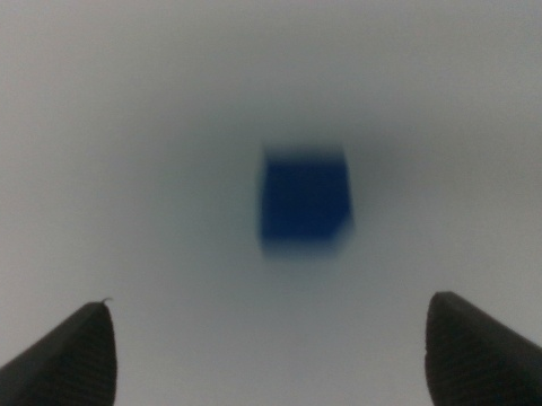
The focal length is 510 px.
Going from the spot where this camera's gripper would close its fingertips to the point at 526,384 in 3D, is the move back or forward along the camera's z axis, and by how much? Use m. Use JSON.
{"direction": "back", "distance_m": 0.040}

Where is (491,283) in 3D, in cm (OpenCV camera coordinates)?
(14.2, 5.2, 33.7)

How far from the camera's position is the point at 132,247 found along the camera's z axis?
328 mm

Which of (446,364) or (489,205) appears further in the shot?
(489,205)

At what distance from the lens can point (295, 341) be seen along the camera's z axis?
0.312 metres

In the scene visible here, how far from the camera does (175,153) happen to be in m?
0.359

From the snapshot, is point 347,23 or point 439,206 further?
point 347,23

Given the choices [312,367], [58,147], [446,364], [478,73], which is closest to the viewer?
[446,364]

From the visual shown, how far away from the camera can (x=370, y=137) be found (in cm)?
37.9

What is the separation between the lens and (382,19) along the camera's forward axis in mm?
434

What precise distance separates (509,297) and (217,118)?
231mm

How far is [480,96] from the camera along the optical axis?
1.323 feet

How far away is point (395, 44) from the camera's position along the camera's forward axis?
42.2 cm

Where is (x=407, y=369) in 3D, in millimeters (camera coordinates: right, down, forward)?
(81, 100, 311)

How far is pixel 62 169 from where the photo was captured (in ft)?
1.139

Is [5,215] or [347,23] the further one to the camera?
[347,23]

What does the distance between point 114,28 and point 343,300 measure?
0.276m

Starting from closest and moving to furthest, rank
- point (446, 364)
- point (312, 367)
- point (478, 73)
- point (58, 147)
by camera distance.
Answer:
point (446, 364) < point (312, 367) < point (58, 147) < point (478, 73)

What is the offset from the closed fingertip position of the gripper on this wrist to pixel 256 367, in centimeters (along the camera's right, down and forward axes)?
(-0.8, 6.6, 18.4)

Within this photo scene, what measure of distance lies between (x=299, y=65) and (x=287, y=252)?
0.512ft

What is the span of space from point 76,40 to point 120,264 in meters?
0.192

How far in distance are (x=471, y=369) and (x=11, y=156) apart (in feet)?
1.107

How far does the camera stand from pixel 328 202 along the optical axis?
0.299 meters

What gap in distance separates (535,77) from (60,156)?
36.9 cm

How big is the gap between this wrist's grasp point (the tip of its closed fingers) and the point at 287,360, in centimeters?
19.8

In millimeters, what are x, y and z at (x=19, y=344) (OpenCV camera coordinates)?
(-148, 84, 299)

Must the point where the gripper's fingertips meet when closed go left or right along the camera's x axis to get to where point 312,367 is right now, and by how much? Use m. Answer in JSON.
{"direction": "right", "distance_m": 0.025}
